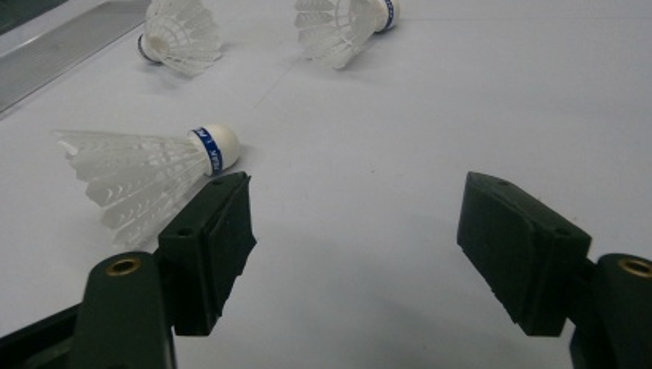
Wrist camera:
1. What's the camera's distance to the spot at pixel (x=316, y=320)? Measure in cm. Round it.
13 centimetres.
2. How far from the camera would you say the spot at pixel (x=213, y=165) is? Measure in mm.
180 millimetres.
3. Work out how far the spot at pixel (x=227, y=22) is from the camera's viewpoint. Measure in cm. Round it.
35 centimetres.
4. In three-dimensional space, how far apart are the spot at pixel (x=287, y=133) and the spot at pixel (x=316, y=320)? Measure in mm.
115 millimetres.
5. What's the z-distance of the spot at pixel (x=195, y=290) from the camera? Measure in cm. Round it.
7 centimetres.
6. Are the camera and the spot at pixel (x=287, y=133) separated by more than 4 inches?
Yes.
